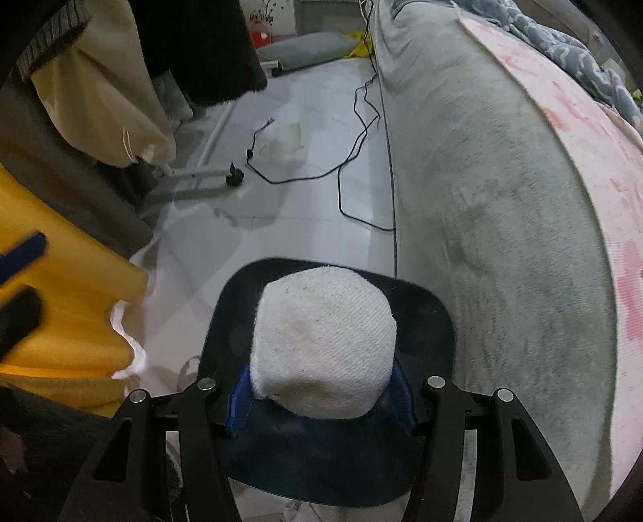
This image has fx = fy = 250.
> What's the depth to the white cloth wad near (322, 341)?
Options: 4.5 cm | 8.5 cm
8.5 cm
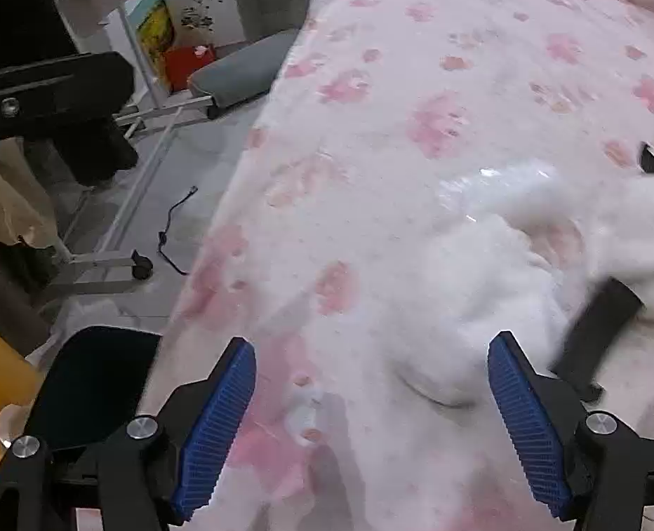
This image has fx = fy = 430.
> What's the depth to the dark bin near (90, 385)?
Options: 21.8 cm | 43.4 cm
43.4 cm
